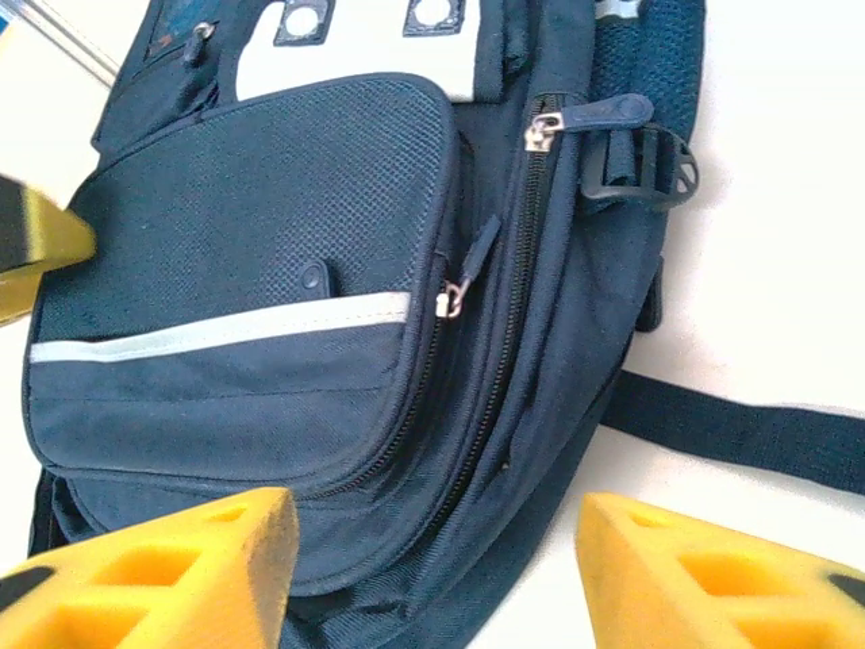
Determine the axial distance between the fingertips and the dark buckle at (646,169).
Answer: about 0.112 m
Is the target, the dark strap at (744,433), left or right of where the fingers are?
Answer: right
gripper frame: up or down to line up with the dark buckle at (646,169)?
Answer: up
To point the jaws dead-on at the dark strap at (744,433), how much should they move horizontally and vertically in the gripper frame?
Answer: right by 0.103 m, then down by 0.040 m
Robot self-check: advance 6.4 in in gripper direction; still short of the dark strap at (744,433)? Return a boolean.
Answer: false
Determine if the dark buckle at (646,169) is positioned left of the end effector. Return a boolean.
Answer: false
